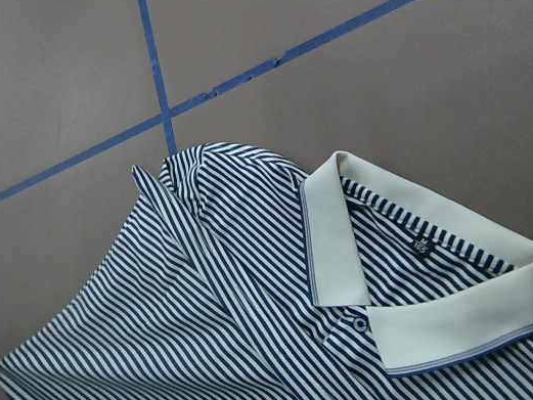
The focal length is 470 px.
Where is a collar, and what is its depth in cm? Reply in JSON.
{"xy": [457, 327], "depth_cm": 30.8}
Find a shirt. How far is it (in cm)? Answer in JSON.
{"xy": [255, 278], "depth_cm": 37.9}
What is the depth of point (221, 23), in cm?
45.4
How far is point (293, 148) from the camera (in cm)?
39.8
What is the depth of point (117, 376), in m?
0.42
